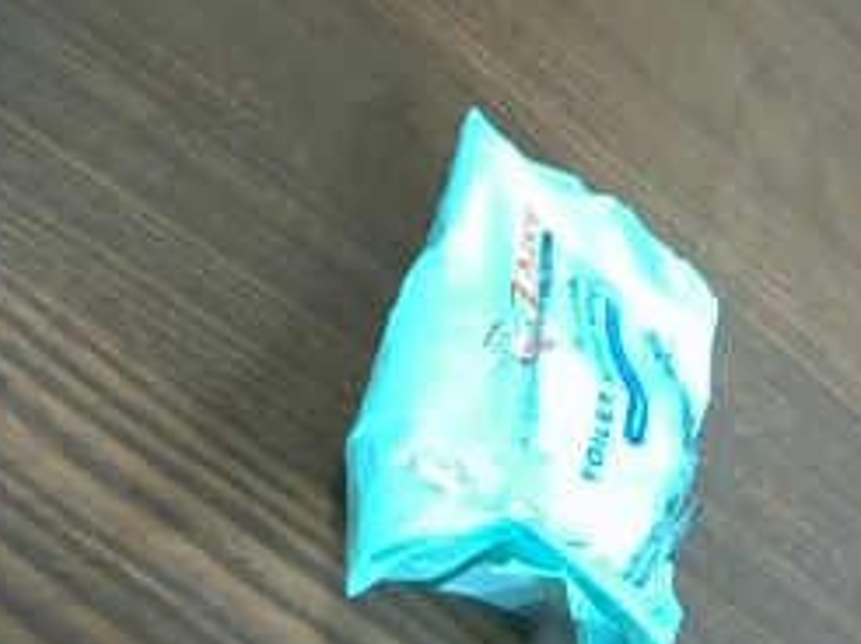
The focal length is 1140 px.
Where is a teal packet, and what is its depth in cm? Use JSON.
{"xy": [519, 449], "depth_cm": 21.1}
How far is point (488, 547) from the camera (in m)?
0.20
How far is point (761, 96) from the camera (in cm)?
36.7
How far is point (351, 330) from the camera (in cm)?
24.3
